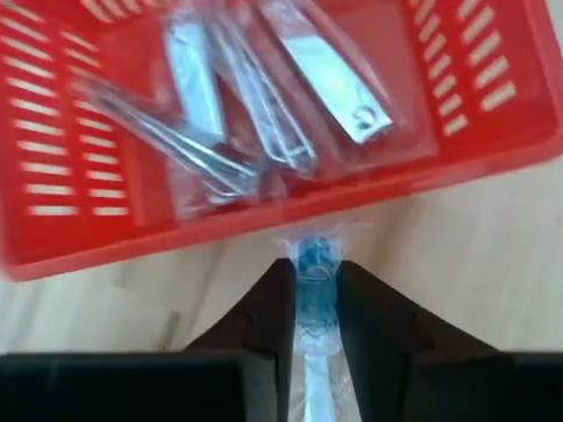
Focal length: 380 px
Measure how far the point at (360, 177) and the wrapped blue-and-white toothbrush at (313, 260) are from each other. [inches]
~1.9 inches

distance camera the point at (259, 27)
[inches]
~5.8 inches

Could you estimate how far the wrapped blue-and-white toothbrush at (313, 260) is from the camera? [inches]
~4.2 inches

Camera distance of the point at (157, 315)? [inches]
~6.1 inches

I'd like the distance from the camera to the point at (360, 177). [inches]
~5.5 inches

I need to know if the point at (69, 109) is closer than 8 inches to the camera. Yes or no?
yes

